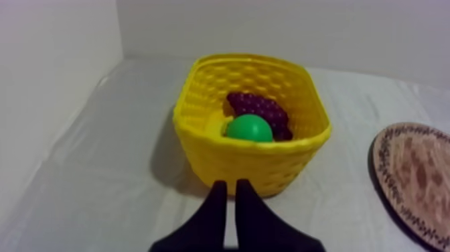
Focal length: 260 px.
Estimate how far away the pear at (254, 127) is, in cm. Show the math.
True span ≈ 6.3 cm
Edges: (228, 124), (271, 130)
Apparent span = √((271 - 228)² + (130 - 124)²) = 43 px
Distance from the camera = focal length × true span / apparent span = 260 × 6.3 / 43 = 38.1 cm
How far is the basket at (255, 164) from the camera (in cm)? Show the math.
True span ≈ 18.2 cm
Edges: (172, 119), (330, 131)
Apparent span = √((330 - 172)² + (131 - 119)²) = 158 px
Distance from the camera = focal length × true span / apparent span = 260 × 18.2 / 158 = 29.9 cm
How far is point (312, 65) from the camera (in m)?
0.65
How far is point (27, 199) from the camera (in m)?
0.32
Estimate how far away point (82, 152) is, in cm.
40.9
